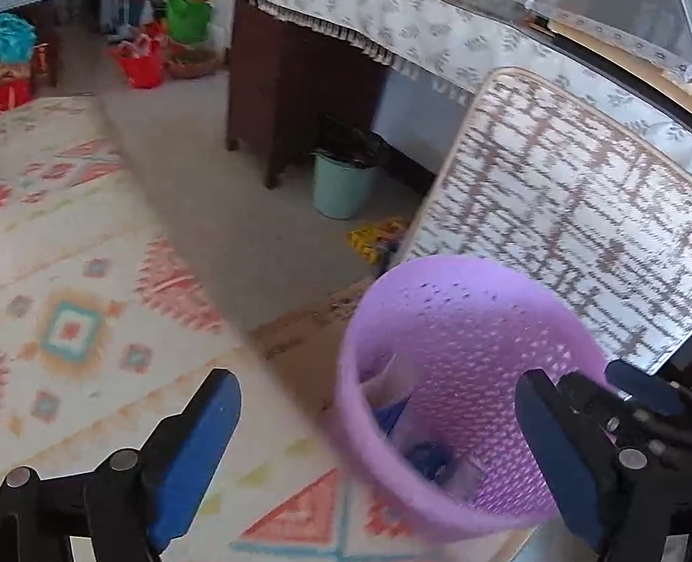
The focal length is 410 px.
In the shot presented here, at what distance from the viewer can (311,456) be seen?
215mm

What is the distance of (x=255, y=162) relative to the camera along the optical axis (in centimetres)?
171.2

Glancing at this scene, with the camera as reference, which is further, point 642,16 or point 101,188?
point 642,16

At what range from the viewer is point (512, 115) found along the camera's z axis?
18.09 inches

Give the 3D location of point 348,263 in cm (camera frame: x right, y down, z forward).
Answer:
(0.9, -5.9, 139.9)

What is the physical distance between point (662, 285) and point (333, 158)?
3.680ft

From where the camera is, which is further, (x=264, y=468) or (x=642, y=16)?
(x=642, y=16)

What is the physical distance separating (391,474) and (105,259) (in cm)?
25.3

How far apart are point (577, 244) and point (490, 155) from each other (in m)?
0.162

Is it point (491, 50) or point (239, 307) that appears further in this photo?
point (239, 307)

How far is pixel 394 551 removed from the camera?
182 mm

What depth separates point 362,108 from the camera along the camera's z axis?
1.604 metres

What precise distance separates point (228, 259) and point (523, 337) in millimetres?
1142

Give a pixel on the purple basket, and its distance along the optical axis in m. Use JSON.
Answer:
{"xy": [452, 394], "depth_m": 0.411}

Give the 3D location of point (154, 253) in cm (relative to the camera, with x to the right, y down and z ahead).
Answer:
(-14.9, -2.0, 29.3)

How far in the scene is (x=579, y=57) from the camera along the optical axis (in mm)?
624

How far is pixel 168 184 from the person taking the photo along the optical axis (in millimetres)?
1537

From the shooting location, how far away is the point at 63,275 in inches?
10.25
